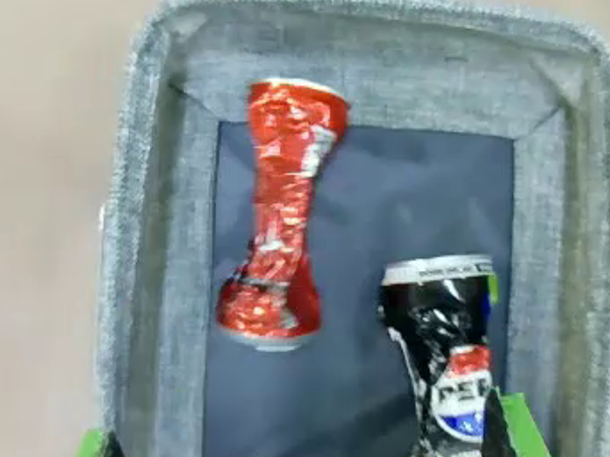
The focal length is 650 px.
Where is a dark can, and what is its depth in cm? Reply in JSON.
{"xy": [443, 391], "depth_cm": 28.6}
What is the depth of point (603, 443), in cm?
24.7
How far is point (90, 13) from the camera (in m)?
0.362
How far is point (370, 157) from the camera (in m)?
0.336
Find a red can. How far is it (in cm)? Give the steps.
Pixel: (282, 216)
Opposite edges: (263, 348), (300, 81)
Span in pixels = sqrt((300 - 263)^2 + (348 - 81)^2) = 270 px
Real span ≈ 12.3 cm
Depth = focal length * real span / span in pixels = 650 * 12.3 / 270 = 29.6 cm
